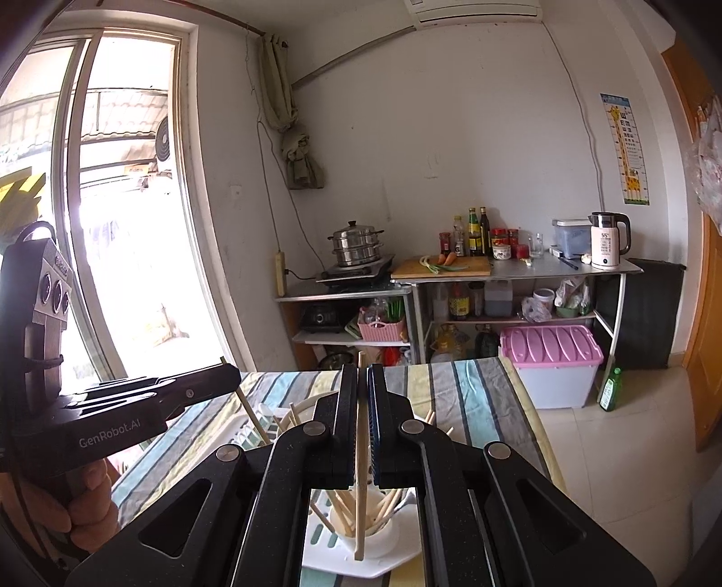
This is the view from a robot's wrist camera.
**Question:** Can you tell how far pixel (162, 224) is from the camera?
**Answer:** Pixel (162, 224) has a depth from the camera of 2.36 m.

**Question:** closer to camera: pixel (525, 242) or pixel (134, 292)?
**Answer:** Of the two, pixel (525, 242) and pixel (134, 292), the one nearest the camera is pixel (525, 242).

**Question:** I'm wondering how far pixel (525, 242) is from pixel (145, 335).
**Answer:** The segment joining pixel (145, 335) and pixel (525, 242) has a length of 4.14 m.

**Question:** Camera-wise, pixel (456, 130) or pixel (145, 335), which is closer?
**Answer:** Of pixel (456, 130) and pixel (145, 335), the camera is closer to pixel (456, 130).

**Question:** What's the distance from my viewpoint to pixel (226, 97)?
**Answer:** From the viewpoint of this photo, pixel (226, 97) is 1.03 m away.

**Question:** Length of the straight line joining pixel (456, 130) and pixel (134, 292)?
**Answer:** From pixel (456, 130) to pixel (134, 292) it is 3.16 m.

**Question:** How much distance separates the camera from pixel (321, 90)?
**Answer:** The picture puts pixel (321, 90) at a depth of 1.41 m.

